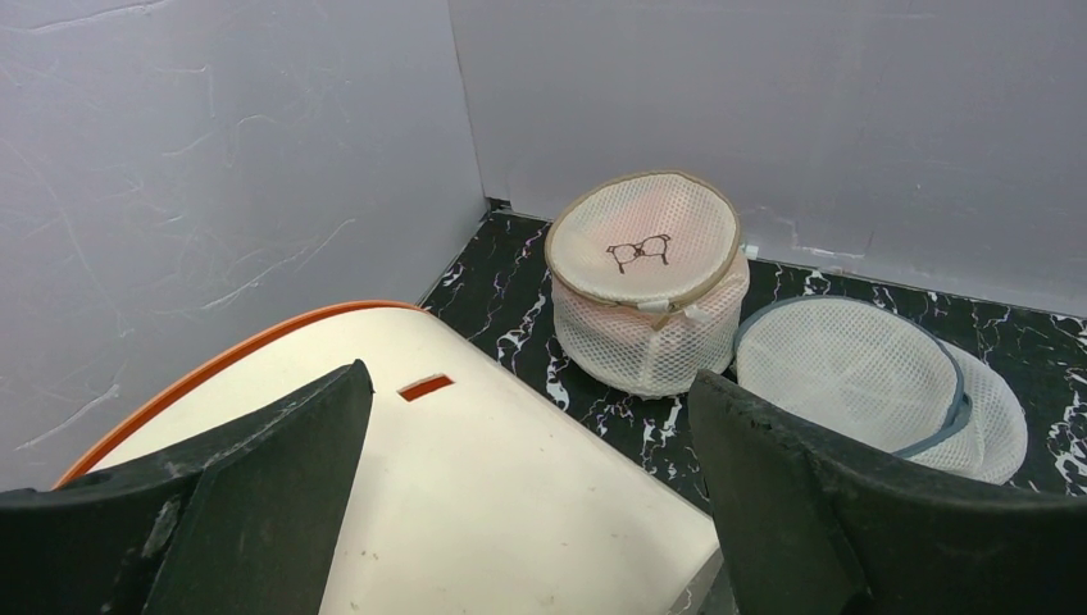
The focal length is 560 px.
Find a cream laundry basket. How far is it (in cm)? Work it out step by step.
Pixel: (646, 263)
Edges: (635, 175), (665, 395)
Span in the image = sqrt((665 - 635)^2 + (395 - 175)^2) = 222 px
True span: about 20.2 cm
Distance = focal length * true span / span in the image = 560 * 20.2 / 222 = 51.0 cm
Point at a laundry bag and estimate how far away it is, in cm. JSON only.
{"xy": [840, 361], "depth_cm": 44.9}
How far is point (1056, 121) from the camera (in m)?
0.433
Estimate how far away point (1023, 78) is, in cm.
42.4
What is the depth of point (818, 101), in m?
0.494
